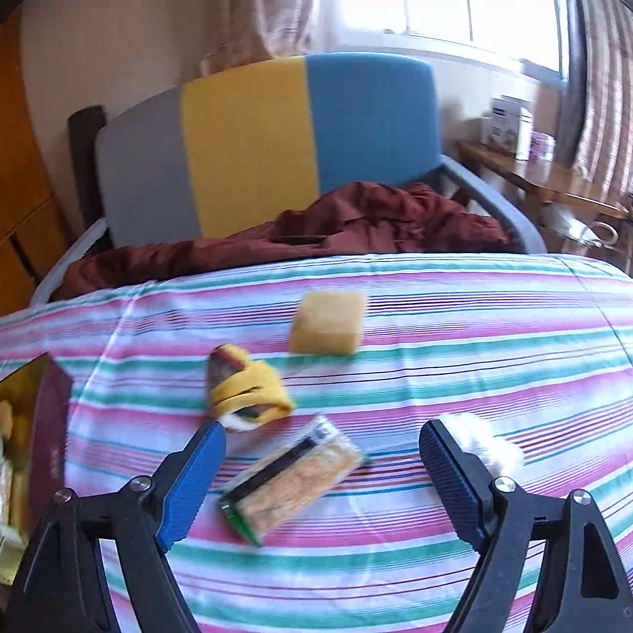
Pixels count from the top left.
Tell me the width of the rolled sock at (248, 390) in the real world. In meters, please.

About 0.059 meters across.

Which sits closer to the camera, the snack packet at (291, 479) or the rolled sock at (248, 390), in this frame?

It looks like the snack packet is nearer.

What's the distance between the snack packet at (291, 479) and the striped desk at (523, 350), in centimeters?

Approximately 25.5 centimeters.

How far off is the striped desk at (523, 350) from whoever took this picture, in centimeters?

About 26.0 centimeters from the camera.

